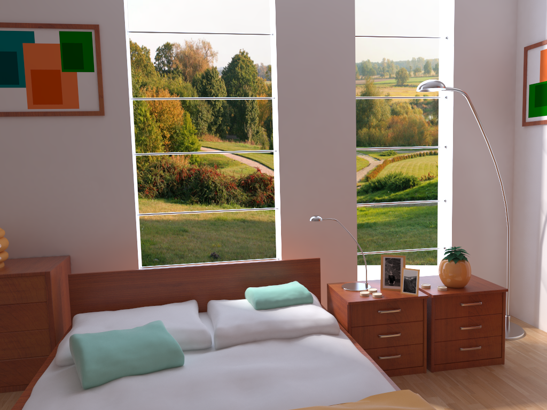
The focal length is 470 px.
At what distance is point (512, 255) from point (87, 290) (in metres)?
2.81

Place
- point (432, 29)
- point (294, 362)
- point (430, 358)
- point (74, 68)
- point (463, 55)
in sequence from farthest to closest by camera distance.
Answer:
point (432, 29)
point (463, 55)
point (74, 68)
point (430, 358)
point (294, 362)

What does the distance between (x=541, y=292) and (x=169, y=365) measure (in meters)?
2.45

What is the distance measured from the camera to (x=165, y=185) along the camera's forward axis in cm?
489

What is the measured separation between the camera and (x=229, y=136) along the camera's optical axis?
499cm

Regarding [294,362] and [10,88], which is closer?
[294,362]

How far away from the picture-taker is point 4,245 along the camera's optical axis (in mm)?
2520

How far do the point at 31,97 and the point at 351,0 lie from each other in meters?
2.01

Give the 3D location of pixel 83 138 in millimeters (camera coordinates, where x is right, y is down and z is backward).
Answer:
(-1116, -390, -2775)

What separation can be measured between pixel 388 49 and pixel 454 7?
1865 mm

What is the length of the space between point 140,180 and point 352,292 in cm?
295

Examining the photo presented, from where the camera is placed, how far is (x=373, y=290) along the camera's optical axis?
2561 mm

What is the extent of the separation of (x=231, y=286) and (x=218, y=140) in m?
2.53

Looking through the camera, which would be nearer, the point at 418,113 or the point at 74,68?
the point at 74,68

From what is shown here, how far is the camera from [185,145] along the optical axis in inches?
193

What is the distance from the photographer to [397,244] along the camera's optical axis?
5.13 metres

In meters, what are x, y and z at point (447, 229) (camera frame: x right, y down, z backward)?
(1.21, 0.17, -3.31)

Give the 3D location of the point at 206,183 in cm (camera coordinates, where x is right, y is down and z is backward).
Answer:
(-70, -22, -500)

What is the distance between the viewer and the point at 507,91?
3.23 metres

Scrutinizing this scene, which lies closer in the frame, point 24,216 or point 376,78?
point 24,216

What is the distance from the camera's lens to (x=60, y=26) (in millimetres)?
2686

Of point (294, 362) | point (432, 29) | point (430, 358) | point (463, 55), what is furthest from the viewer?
point (432, 29)

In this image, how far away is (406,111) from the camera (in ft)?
16.3
